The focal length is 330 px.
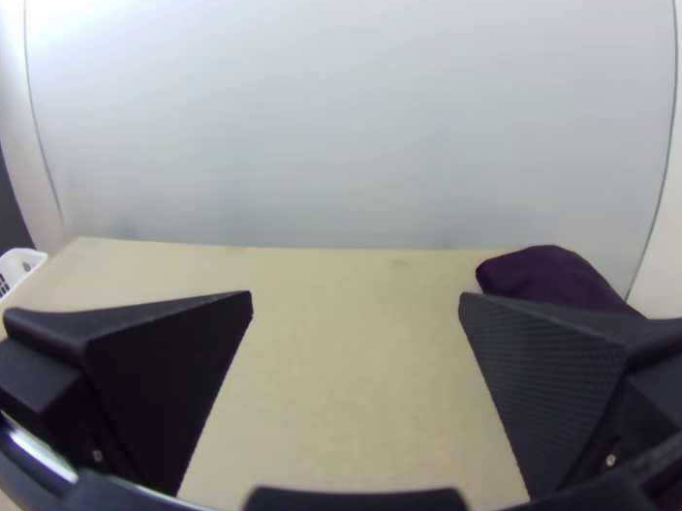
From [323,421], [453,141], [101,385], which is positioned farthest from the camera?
[453,141]

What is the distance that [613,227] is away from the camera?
552 mm

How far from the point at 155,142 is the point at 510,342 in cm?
83.2

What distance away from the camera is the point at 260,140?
2.055ft

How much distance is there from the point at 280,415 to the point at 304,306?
0.18m

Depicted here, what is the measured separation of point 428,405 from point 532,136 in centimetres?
49.1

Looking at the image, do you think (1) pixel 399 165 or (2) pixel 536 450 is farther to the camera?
(1) pixel 399 165

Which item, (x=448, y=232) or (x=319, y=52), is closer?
(x=319, y=52)

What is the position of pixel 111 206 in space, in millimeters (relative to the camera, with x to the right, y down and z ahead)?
(-701, -125, 832)

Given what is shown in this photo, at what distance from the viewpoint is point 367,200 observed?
0.65m

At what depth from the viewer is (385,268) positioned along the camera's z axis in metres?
0.52

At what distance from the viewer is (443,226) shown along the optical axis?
0.64m

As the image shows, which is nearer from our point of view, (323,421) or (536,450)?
(536,450)

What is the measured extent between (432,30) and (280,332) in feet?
1.73

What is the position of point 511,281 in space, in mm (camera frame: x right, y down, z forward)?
(210, 37, 376)

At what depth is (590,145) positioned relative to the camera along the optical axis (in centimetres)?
48.0

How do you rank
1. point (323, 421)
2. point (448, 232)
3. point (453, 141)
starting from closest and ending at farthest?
1. point (323, 421)
2. point (453, 141)
3. point (448, 232)

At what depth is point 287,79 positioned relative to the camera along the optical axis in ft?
1.80

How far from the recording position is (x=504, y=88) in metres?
0.47

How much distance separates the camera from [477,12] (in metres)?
0.41

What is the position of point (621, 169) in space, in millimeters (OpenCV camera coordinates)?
(572, -156, 482)

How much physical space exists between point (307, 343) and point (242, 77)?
49.9 cm

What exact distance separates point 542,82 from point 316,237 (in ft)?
1.82
